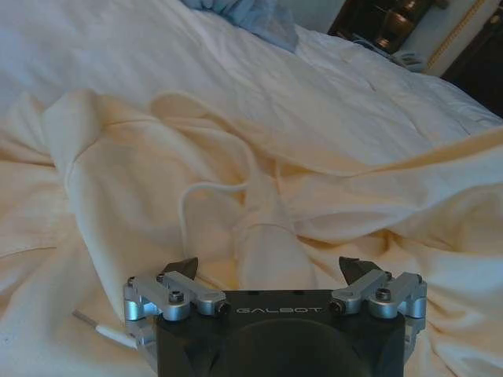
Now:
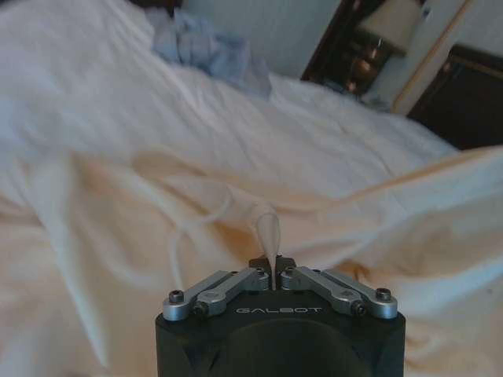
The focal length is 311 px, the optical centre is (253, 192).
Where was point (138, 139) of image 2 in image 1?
[157, 84]
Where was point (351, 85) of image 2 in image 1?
[383, 41]
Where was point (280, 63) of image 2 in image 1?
[307, 17]
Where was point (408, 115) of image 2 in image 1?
[442, 77]
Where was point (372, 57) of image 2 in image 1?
[409, 9]
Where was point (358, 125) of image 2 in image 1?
[390, 83]
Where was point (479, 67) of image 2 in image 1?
out of view
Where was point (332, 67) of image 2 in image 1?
[362, 22]
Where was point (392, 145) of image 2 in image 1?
[426, 106]
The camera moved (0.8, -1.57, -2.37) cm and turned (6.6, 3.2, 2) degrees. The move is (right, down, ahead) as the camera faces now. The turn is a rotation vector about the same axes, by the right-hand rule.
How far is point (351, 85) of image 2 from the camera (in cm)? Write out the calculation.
In image 1: (383, 41)
Lens distortion: small
With the camera's turn undone = (383, 41) rotated by (-6.6, -3.2, -2) degrees = (353, 82)
Shift in y = 82 - 85 = -3 px, too small to triangulate
Estimated depth ≈ 247.9 cm
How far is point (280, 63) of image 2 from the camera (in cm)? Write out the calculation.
In image 1: (307, 17)
Lens distortion: small
With the camera's turn undone = (307, 17) rotated by (-6.6, -3.2, -2) degrees = (282, 61)
Shift in x = 282 - 280 = 2 px, too small to triangulate
Estimated depth ≈ 354.8 cm
